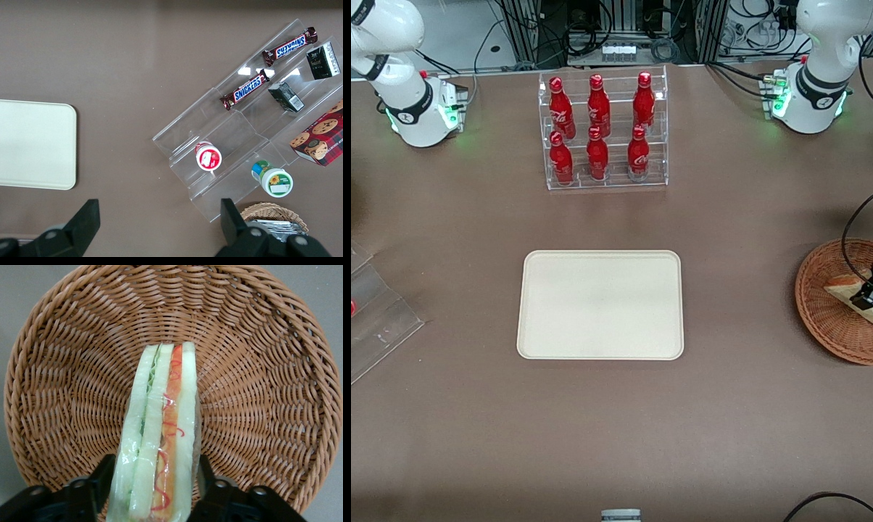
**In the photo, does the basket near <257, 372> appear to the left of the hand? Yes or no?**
no

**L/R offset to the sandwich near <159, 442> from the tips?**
right 4 millimetres

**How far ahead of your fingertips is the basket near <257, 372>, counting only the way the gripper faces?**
54 millimetres

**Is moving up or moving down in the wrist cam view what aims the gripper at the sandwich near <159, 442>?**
up

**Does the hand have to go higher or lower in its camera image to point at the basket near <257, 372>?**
up

